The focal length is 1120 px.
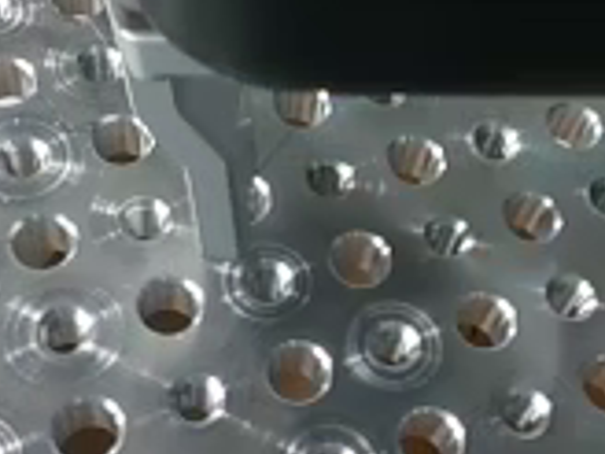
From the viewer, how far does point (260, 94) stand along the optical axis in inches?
6.93

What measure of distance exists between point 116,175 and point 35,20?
0.103ft

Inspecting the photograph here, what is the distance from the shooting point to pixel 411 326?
0.524 ft

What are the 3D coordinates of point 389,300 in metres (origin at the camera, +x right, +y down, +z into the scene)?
(0.012, 0.011, 0.161)

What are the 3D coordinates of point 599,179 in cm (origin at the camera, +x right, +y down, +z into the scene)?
(4.7, -0.8, 17.6)

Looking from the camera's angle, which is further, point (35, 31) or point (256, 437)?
point (35, 31)

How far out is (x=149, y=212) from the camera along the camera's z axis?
16.4 centimetres

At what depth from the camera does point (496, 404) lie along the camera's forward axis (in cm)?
15.5

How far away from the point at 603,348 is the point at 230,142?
0.205 ft

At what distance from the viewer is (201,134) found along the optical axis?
139 mm

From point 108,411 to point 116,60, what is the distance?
0.187 ft

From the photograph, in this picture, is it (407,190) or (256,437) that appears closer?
(256,437)

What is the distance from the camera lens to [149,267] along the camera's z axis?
160mm

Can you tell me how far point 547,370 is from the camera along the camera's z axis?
158mm

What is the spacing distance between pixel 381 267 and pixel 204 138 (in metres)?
0.038

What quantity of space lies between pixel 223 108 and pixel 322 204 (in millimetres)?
33

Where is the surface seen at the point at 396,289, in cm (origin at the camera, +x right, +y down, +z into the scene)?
(1.4, 0.9, 16.2)

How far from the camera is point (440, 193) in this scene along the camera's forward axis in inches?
6.73

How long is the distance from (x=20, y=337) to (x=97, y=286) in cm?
1.2

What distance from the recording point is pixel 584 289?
16.6 cm
